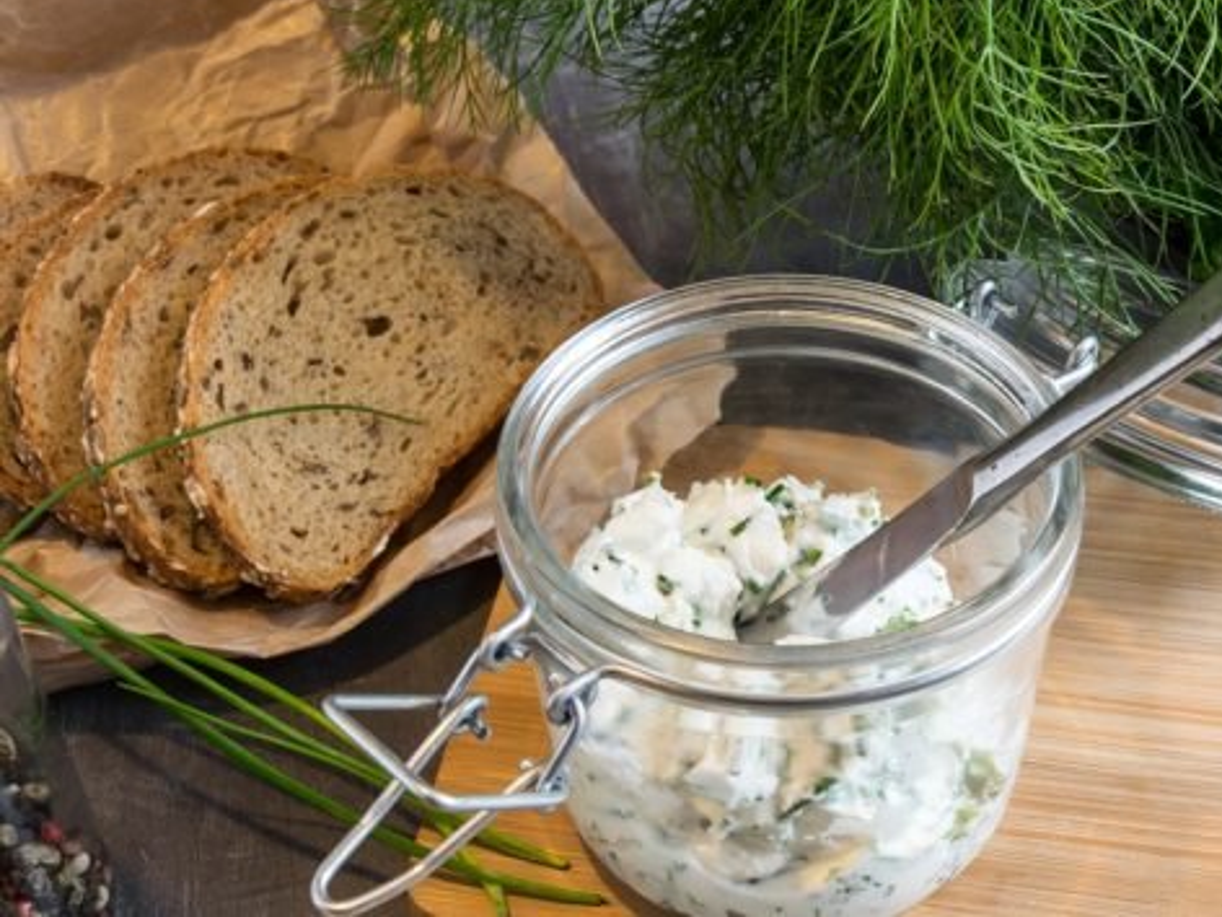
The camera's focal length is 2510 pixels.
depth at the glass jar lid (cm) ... 47.0
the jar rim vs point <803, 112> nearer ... jar rim
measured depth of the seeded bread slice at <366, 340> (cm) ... 51.2
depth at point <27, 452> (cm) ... 48.5
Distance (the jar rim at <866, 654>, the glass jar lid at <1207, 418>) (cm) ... 12.9
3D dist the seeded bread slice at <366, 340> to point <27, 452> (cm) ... 7.0
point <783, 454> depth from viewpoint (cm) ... 46.4
